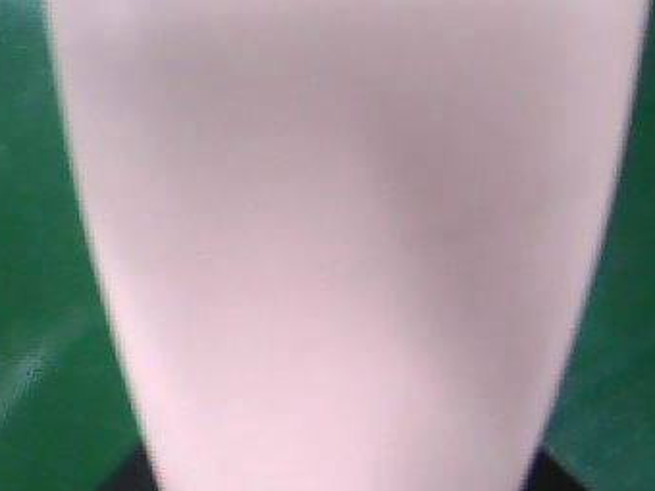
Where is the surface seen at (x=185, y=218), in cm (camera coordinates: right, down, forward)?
(-1.1, -0.2, 7.2)

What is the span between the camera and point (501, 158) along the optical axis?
72mm

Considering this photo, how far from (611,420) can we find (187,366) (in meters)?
0.179

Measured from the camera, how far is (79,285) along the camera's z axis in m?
0.219

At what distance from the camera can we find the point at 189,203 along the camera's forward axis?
0.072m

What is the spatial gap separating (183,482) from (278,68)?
34 millimetres

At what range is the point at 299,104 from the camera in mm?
68

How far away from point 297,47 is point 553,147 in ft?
0.075

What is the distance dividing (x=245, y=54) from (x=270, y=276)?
1.7 centimetres

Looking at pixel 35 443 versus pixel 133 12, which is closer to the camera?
pixel 133 12

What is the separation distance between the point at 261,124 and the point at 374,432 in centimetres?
2.6

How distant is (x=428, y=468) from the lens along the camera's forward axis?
0.076 m

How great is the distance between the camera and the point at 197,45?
0.228 feet

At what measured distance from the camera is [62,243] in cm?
21.6

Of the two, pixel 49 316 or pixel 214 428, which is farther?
pixel 49 316

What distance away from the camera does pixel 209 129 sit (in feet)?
0.232

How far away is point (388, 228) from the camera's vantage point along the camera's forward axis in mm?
71

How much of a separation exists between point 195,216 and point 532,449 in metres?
0.035

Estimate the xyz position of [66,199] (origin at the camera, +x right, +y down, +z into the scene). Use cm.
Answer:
(-5.7, -1.0, 20.8)

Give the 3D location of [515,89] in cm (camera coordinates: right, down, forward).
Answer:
(1.4, -1.2, 7.1)

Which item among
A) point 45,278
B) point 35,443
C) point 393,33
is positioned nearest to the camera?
point 393,33

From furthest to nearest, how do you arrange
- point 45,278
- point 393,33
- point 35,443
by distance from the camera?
point 35,443, point 45,278, point 393,33
